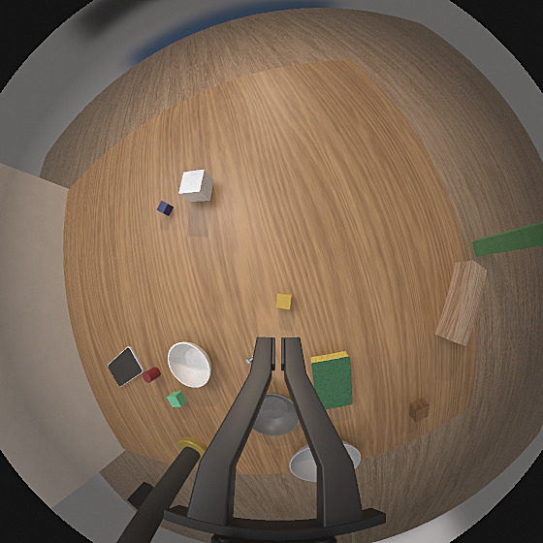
The point at (121, 131) appears at a camera distance of 138 centimetres.
The block near (283, 301) appears at a camera distance of 32 centimetres.
The cube near (196, 185) appears at a camera distance of 33 centimetres.
The point at (355, 156) appears at a camera distance of 34 centimetres.
The sponge near (333, 379) appears at a camera distance of 30 centimetres.
The bowl near (276, 416) appears at a camera distance of 34 centimetres.
